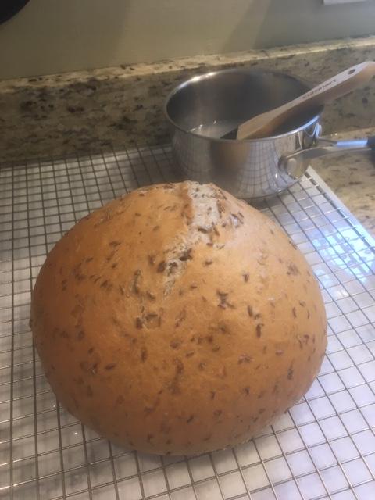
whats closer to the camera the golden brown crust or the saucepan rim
the golden brown crust
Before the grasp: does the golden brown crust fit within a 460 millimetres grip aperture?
yes
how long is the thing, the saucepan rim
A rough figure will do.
roughly 167 millimetres
